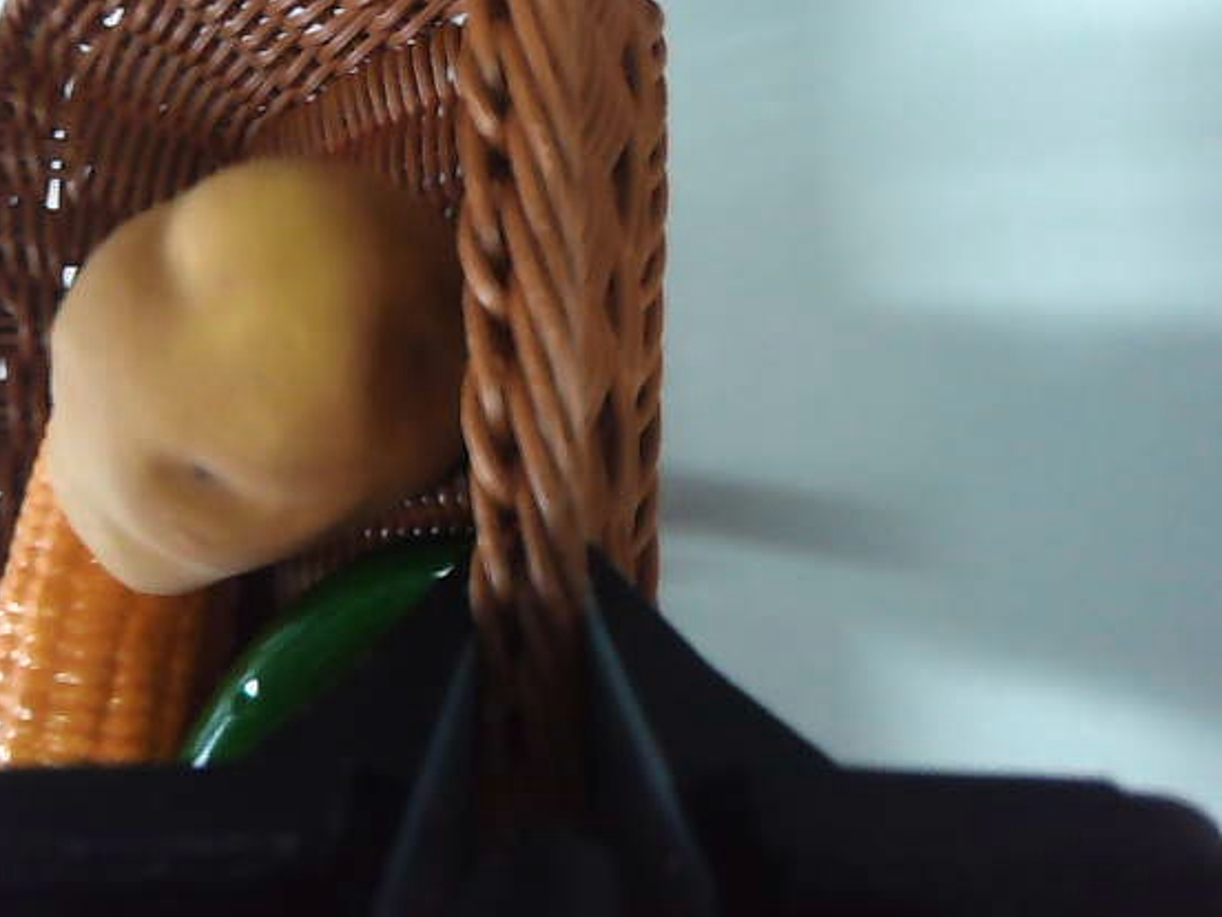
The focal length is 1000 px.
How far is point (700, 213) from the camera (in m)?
0.245
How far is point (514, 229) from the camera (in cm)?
11.2
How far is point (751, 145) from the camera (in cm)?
24.0
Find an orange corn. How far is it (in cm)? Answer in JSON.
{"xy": [74, 654], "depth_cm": 18.8}
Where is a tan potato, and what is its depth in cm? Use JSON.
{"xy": [251, 375], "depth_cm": 16.3}
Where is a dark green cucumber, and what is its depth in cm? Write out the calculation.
Pixel: (317, 639)
Edge pixels: (179, 753), (449, 534)
Size in the image = √((449 − 179)² + (753 − 534)²) = 348 px
Physical size ≈ 6.4 cm
Distance from the camera = focal length × physical size / size in the image = 1000 × 6.4 / 348 = 18.4 cm
